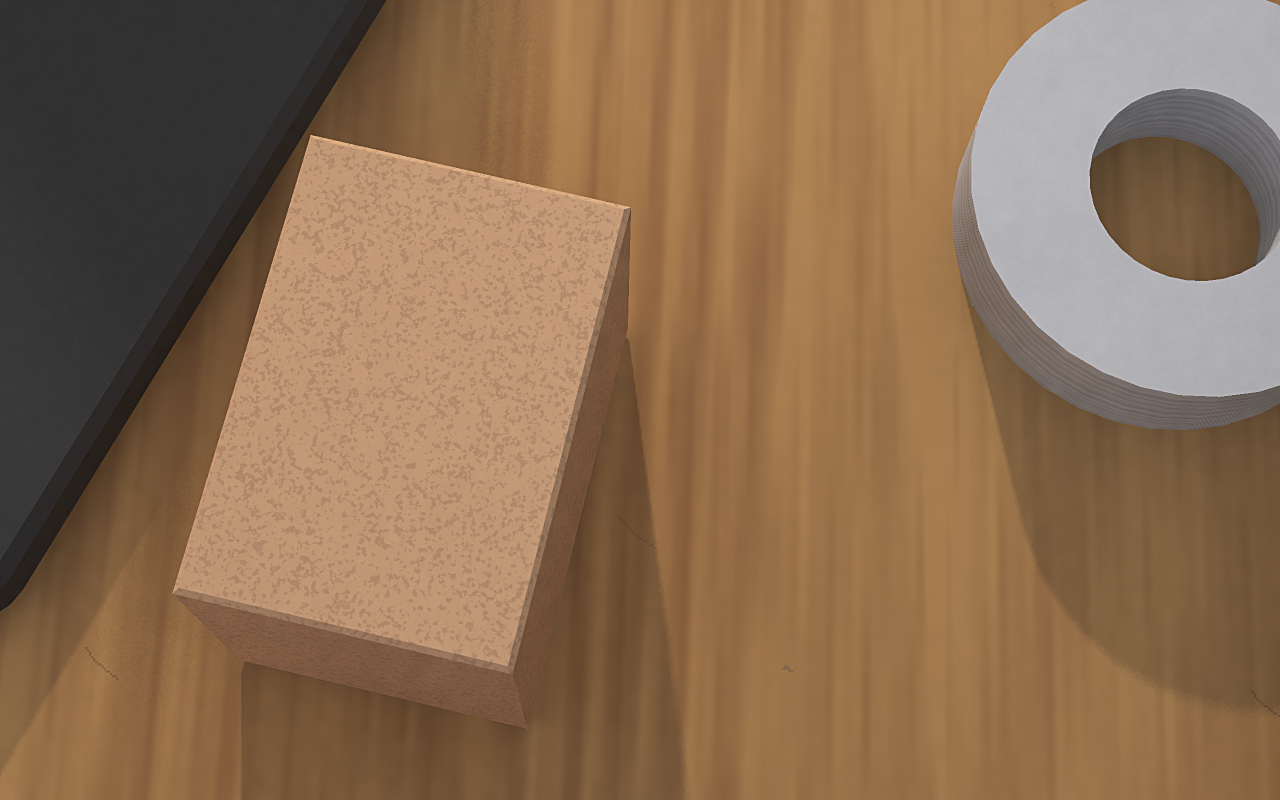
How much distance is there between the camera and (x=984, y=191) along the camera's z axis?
0.332 metres

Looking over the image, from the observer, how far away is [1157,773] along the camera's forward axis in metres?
0.326

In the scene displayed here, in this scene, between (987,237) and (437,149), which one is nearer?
(987,237)

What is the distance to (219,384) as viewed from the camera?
1.120ft

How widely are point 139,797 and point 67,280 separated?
80 mm

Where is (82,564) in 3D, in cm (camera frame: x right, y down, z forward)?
(-8.6, 2.5, 33.3)

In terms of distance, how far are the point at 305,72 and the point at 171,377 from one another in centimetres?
5.3

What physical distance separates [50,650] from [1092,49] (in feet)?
0.614

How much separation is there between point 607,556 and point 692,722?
2.9 centimetres

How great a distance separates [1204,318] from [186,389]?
0.159 metres

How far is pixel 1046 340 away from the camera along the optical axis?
0.327 m

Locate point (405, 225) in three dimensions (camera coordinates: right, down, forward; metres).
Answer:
(-0.032, -0.024, 0.291)

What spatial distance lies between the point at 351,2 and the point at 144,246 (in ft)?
0.171

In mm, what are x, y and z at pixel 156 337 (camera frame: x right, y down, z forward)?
(-75, -10, 333)

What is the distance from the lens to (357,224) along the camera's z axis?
29.1cm

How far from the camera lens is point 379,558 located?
278 mm

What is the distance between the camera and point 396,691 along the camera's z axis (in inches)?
12.60

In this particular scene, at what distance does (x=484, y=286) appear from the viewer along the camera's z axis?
28.9 centimetres

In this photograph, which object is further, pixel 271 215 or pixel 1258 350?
pixel 271 215

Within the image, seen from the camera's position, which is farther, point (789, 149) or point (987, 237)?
point (789, 149)

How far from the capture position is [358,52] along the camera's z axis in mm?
358
